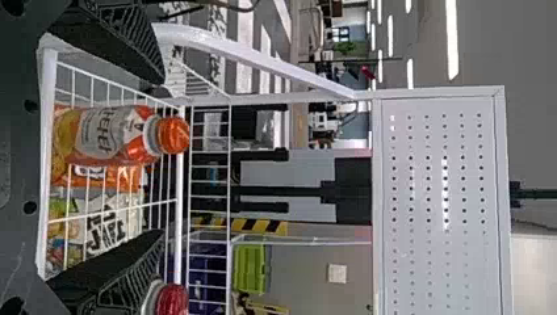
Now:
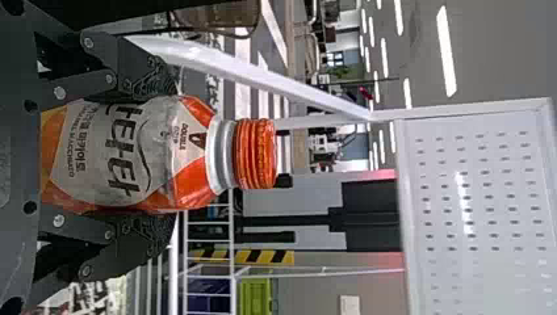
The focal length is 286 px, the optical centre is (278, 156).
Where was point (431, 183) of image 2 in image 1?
[399, 155]
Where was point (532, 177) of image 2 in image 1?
[482, 152]
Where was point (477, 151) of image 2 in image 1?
[440, 129]
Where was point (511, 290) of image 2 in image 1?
[455, 243]
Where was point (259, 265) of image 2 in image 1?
[254, 233]
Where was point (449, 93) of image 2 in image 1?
[451, 76]
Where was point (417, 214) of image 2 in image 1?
[385, 180]
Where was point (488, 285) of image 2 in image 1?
[437, 239]
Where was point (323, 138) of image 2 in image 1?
[323, 116]
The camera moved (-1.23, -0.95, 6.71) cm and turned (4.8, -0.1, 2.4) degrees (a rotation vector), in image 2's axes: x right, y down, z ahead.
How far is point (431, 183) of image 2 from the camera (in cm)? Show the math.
In image 1: (399, 155)
Lens distortion: small
Corrected for the turn = (399, 155) rotated by (-4.8, 0.1, -2.4) degrees = (400, 174)
Shift in x = 400 - 431 = -31 px
Pixels from centre = 400 - 278 = 122 px
Depth = (focal length * move right - pixels from centre * move ahead) / shift = (286 * (-1.23) - 122 * 6.71) / (-31) = (-351.78 - 818.62) / (-31) = -1170.4 / (-31) = 37.8 cm
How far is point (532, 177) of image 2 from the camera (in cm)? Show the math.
In image 1: (482, 152)
Lens distortion: small
Corrected for the turn = (482, 152) rotated by (-4.8, 0.1, -2.4) degrees = (483, 167)
Shift in x = 483 - 532 = -49 px
Pixels from centre = 483 - 278 = 205 px
Depth = (focal length * move right - pixels from centre * move ahead) / shift = (286 * (-1.23) - 205 * 6.71) / (-49) = (-351.78 - 1375.55) / (-49) = -1727.33 / (-49) = 35.3 cm
